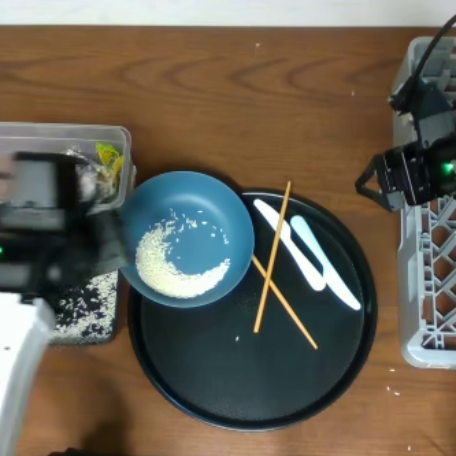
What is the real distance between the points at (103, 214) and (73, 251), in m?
0.129
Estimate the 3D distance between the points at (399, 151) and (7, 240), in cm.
40.1
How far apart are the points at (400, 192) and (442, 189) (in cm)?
4.5
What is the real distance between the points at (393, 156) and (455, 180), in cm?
7.1
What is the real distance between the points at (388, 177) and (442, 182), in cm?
5.7
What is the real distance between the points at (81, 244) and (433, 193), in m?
0.373
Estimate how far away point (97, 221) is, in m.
0.665
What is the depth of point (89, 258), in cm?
63.4
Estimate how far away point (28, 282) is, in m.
0.476
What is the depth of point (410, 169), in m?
0.663
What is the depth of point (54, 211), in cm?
54.1
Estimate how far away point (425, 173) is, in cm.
67.2
